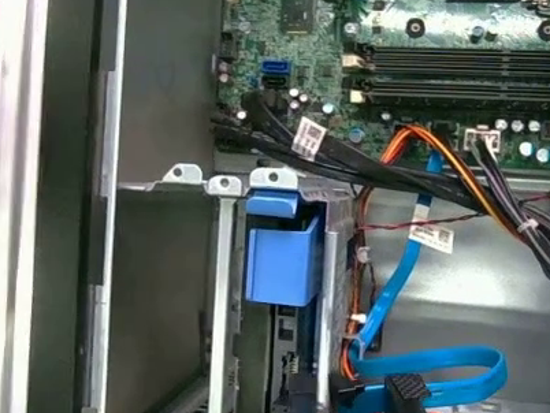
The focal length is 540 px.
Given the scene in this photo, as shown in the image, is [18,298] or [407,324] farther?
[18,298]

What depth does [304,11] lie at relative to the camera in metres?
0.332

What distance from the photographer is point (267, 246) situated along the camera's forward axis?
195 mm

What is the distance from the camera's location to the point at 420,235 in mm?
273

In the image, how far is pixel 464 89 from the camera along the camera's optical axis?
0.987 ft

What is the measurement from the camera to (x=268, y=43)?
1.109 ft

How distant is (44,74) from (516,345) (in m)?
0.294

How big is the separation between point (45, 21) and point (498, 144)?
0.734 feet

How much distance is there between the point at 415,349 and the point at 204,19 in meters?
0.238

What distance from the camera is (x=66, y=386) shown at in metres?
0.199

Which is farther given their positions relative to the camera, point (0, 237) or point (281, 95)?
point (0, 237)

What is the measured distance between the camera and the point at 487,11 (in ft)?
0.998

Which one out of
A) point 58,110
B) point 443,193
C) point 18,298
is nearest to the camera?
point 58,110

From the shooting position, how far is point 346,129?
32.7 cm

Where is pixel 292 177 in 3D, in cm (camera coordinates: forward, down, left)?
(19.2, -1.0, -0.6)

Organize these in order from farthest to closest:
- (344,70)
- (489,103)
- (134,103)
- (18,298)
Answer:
(18,298), (344,70), (489,103), (134,103)

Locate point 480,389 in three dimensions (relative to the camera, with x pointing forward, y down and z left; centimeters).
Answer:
(17.1, 5.9, -6.6)

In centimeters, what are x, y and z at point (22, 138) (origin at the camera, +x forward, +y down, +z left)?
(40.9, -5.0, 18.4)

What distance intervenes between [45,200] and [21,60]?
257 millimetres

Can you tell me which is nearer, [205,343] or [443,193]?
[443,193]

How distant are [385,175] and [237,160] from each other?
0.121m

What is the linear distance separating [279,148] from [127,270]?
9.4cm

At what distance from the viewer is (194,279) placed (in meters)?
0.339
